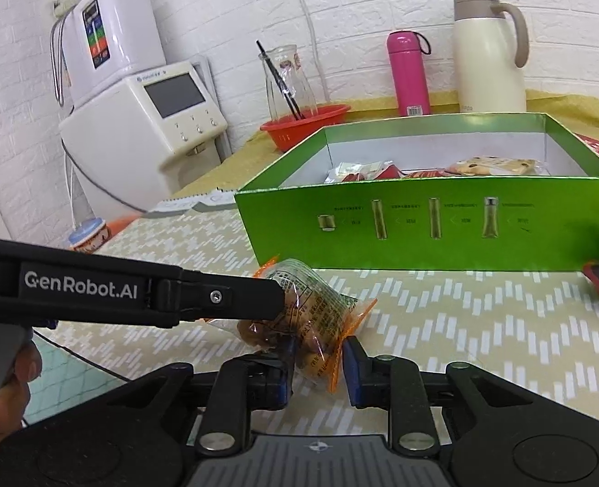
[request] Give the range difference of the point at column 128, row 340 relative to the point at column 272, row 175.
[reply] -6.0 centimeters
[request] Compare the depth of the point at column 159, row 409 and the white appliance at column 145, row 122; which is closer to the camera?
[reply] the point at column 159, row 409
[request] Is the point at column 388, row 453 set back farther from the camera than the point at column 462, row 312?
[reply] no
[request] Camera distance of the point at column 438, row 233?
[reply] 20.7 centimeters
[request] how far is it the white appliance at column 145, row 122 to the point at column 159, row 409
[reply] 72.8 centimeters
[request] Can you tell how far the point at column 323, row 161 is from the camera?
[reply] 41.2 centimeters
